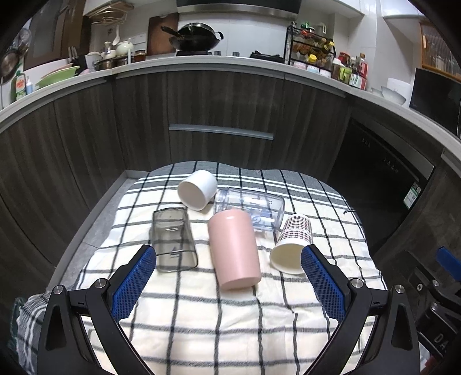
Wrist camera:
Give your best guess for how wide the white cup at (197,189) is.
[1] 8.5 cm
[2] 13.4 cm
1

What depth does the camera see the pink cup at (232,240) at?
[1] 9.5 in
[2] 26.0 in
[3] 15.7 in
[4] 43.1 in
1

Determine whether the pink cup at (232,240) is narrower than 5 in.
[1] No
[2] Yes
2

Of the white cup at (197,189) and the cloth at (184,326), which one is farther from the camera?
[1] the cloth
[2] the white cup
2

